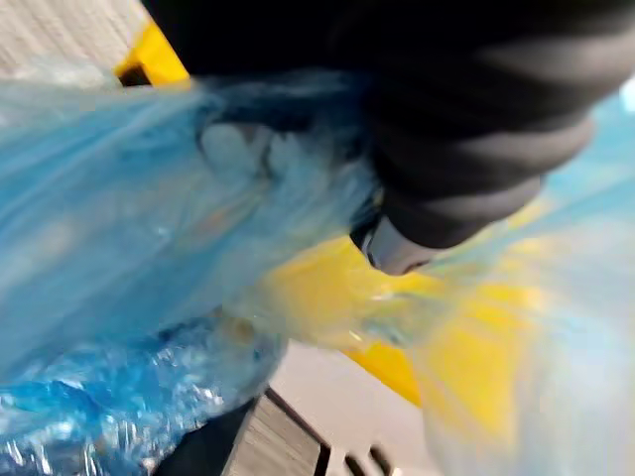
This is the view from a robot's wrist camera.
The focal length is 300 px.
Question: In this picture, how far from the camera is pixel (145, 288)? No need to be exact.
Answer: Roughly 0.14m.

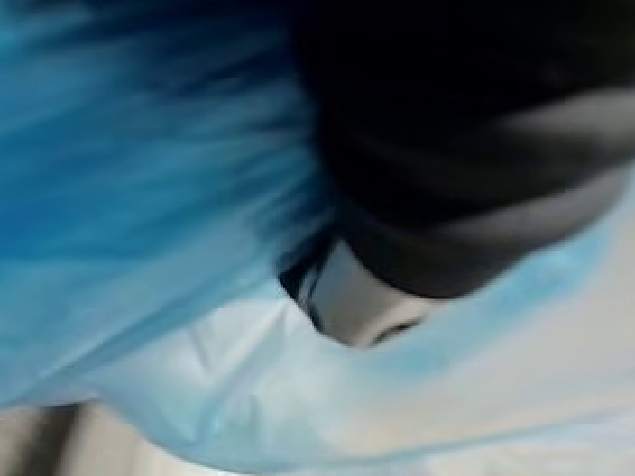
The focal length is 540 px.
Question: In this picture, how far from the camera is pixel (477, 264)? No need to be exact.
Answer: Roughly 0.07m.

